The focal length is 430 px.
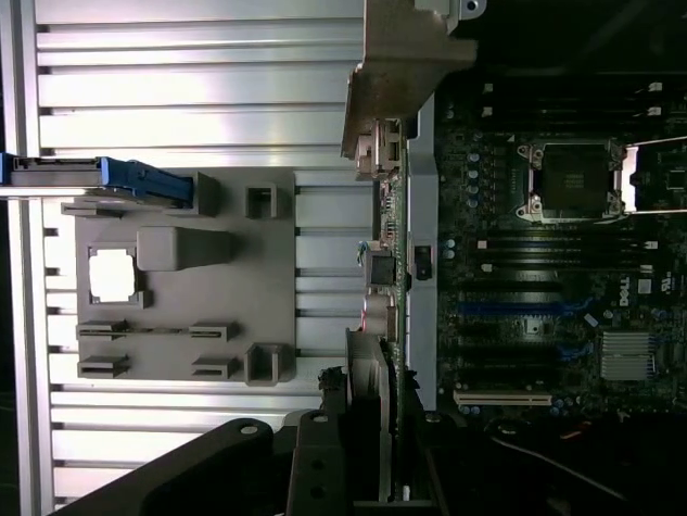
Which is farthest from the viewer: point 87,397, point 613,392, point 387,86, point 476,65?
point 87,397

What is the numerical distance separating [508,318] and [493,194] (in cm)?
11.4

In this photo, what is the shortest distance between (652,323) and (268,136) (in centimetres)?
39.9

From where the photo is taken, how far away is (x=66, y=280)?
432 mm

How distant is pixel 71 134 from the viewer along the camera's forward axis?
426mm

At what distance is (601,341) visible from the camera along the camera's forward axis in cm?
38.6

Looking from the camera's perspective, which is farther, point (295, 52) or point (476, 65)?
point (295, 52)

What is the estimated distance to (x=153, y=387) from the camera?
16.97 inches

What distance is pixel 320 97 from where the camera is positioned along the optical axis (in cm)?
40.9

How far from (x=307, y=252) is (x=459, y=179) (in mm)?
158

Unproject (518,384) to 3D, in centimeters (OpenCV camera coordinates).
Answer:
(16.2, 11.7, 39.3)

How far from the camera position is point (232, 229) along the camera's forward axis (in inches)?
16.34

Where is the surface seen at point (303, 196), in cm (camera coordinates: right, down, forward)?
(-3.9, -6.0, 41.6)

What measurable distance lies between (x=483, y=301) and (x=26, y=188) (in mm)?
363

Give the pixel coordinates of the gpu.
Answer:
(385,268)

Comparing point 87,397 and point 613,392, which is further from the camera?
point 87,397

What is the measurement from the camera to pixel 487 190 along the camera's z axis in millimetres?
388

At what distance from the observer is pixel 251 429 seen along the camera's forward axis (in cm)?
9.9
